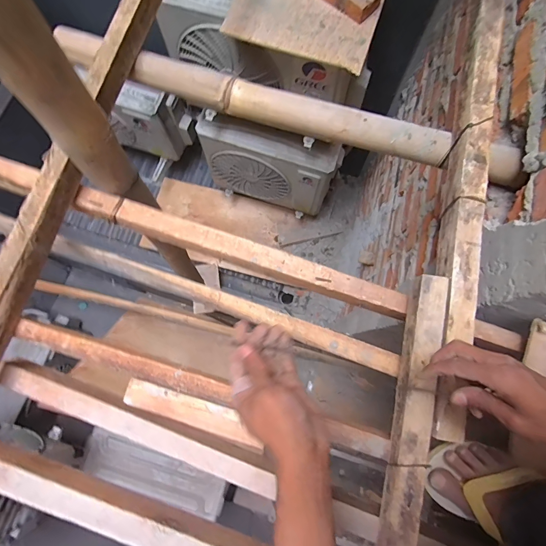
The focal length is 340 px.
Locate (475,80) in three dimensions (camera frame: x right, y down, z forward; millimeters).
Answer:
(320, -306, 526)

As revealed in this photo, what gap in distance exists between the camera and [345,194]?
2.168m

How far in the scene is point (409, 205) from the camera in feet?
3.290

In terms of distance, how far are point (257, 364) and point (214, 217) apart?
1.934 metres

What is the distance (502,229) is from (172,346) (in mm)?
2020

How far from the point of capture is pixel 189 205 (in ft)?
7.536

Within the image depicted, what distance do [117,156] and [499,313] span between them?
0.647m

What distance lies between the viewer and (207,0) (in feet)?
3.266

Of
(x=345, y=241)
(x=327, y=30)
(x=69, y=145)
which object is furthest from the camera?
(x=345, y=241)

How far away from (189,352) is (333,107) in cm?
196.0

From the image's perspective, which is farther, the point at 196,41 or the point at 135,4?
the point at 196,41

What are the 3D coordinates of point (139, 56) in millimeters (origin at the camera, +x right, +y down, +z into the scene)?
(-244, -397, 617)

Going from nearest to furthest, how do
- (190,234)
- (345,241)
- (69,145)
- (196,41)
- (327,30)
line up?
1. (69,145)
2. (190,234)
3. (327,30)
4. (196,41)
5. (345,241)

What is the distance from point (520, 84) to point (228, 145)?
122.4 cm

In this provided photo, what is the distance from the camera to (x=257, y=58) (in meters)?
1.086

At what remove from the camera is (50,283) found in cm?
228.1

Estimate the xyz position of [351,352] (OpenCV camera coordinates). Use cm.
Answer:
(12.3, 12.5, 52.4)

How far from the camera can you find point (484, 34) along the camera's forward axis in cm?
54.2

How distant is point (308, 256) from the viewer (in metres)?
2.100

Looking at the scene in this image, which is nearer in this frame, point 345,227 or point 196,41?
point 196,41

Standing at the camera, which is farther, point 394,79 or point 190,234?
point 394,79

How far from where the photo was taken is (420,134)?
0.569 metres

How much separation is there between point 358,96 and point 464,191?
0.843 meters
